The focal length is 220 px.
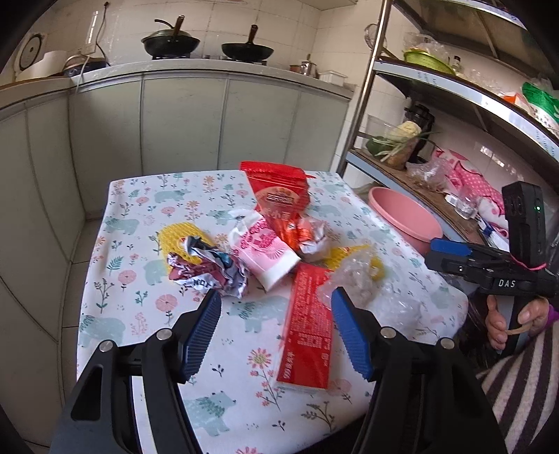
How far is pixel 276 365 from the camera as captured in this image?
0.164m

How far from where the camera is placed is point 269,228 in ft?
0.804

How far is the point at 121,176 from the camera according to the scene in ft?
2.651

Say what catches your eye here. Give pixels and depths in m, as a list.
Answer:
- carton (307, 328): 0.173 m

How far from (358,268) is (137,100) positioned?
101.4 centimetres

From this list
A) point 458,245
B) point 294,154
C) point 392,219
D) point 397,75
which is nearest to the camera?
point 458,245

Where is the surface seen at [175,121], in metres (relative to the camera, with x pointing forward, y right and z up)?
(0.792, -0.461, 0.526)

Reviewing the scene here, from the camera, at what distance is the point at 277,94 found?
923mm

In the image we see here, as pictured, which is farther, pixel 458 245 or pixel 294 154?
pixel 294 154

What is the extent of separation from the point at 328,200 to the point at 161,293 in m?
0.353

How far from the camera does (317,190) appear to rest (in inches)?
18.01

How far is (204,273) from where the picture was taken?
0.622ft

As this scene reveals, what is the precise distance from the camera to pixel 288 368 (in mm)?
142

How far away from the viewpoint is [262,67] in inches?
30.80

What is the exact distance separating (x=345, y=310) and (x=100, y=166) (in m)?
1.126

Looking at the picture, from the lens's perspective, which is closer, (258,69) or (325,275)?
(325,275)

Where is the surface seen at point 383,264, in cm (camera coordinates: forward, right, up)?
(30.5, 16.3, -4.1)

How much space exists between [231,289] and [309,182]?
34.8cm
